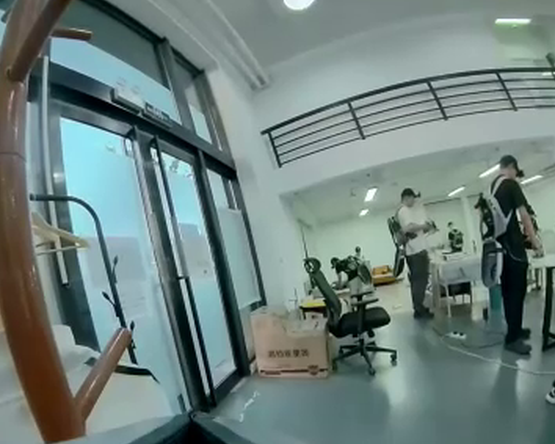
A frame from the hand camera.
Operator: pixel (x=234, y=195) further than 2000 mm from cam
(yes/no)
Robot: yes
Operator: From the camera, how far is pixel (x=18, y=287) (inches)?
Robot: about 3 in
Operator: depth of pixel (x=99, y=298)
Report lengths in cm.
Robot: about 95 cm
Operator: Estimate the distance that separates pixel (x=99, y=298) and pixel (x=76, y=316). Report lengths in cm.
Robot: about 19 cm
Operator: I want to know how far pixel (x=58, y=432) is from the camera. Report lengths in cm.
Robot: about 7 cm
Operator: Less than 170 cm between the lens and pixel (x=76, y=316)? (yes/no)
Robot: yes
